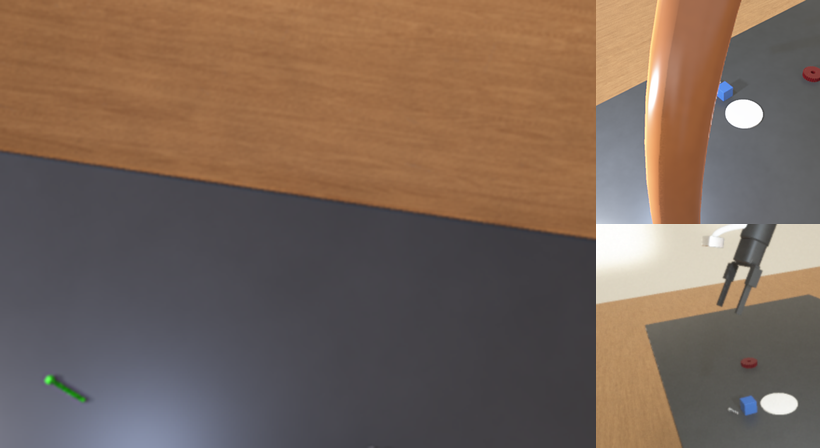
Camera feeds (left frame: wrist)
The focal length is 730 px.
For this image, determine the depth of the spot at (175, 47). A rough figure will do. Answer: roughly 129 cm
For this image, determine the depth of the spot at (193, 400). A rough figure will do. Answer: roughly 44 cm
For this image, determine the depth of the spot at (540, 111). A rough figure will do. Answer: roughly 118 cm
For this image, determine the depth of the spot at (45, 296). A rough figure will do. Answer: roughly 47 cm
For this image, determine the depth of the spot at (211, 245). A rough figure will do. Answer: roughly 47 cm
